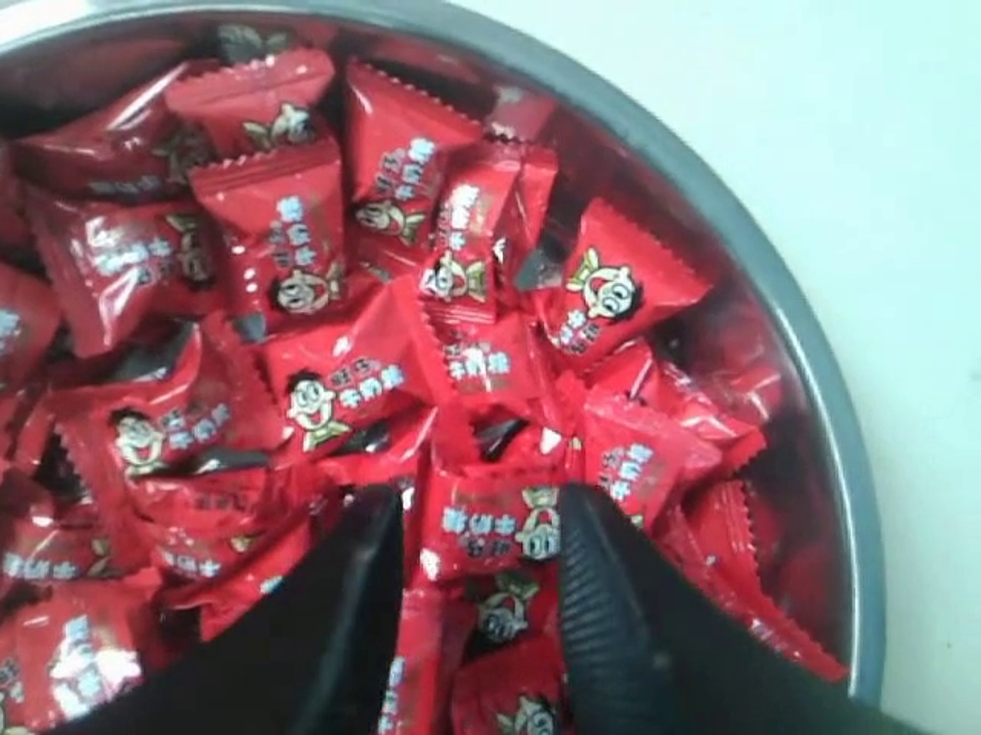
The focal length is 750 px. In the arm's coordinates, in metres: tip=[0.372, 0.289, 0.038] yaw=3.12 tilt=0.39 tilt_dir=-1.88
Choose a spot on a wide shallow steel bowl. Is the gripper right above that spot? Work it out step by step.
Wide shallow steel bowl: pixel (72, 54)
Spot straight below the gripper: (469, 504)
Gap right in the image ≈ -0.072 m
Gap up in the image ≈ 0.080 m
Image right, in the arm's axes = (cos(yaw), sin(yaw)) = (cos(3.12), sin(3.12)) = (-1.000, 0.022)
Image up, in the arm's axes = (-sin(yaw), cos(yaw)) = (-0.022, -1.000)
Move = gap right × image right + gap up × image up = -0.072 × (-1.000, 0.022) + 0.080 × (-0.022, -1.000) = (0.070, -0.082) m
Goal = tip + move = (0.372, 0.289) + (0.070, -0.082) = (0.442, 0.207) m
Distance to move = √(0.070² + (-0.082)²) = 0.108 m
Lined up (within 0.02 m)? 0.108 ≥ 0.02, so no
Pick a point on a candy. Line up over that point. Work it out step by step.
Candy: pixel (253, 106)
Spot straight below the gripper: (469, 504)
Gap right in the image ≈ -0.042 m
Gap up in the image ≈ 0.073 m
Image right, in the arm's axes = (cos(yaw), sin(yaw)) = (cos(3.12), sin(3.12)) = (-1.000, 0.022)
Image up, in the arm's axes = (-sin(yaw), cos(yaw)) = (-0.022, -1.000)
Move = gap right × image right + gap up × image up = -0.042 × (-1.000, 0.022) + 0.073 × (-0.022, -1.000) = (0.040, -0.074) m
Goal = tip + move = (0.372, 0.289) + (0.040, -0.074) = (0.412, 0.215) m
Distance to move = √(0.040² + (-0.074)²) = 0.084 m
Lined up already (within 0.02 m)? 0.084 ≥ 0.02, so no
